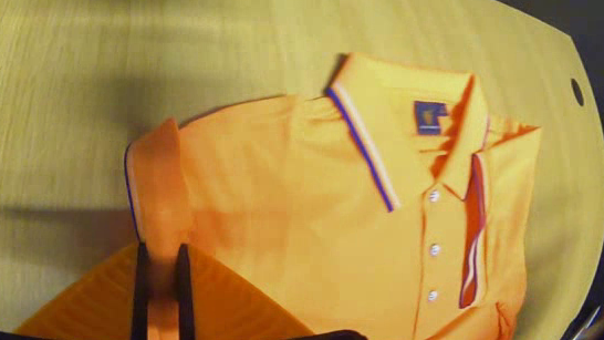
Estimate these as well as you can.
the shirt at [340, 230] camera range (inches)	9.9
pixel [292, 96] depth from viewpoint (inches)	10.0
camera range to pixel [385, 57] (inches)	12.2
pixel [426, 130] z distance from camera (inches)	12.0
